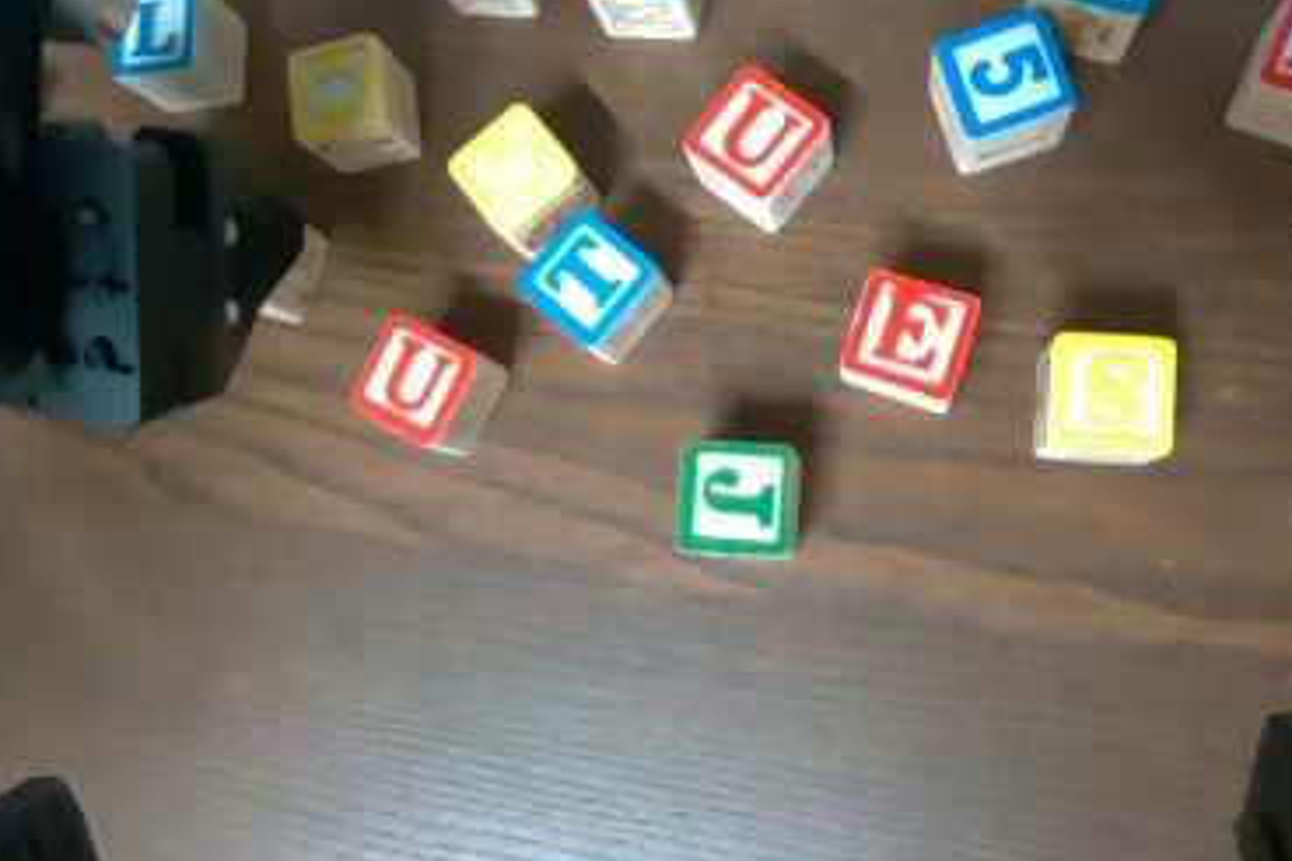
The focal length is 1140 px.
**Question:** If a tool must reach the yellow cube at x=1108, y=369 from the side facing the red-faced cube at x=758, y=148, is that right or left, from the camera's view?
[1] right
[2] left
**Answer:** 2

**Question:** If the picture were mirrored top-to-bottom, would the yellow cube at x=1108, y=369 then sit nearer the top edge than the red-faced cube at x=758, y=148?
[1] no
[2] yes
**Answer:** 2

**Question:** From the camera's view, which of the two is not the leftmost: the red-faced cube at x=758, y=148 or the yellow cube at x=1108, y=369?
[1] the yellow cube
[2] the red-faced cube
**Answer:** 1

